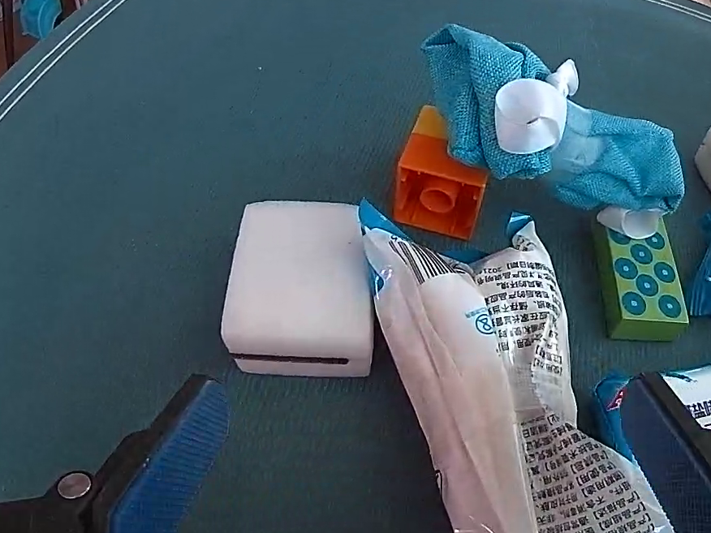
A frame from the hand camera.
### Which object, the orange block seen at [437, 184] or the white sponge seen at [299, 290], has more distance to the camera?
the orange block

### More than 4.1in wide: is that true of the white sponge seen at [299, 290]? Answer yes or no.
no

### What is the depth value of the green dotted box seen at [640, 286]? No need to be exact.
approximately 7in

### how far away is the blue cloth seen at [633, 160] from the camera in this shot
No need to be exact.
approximately 7in

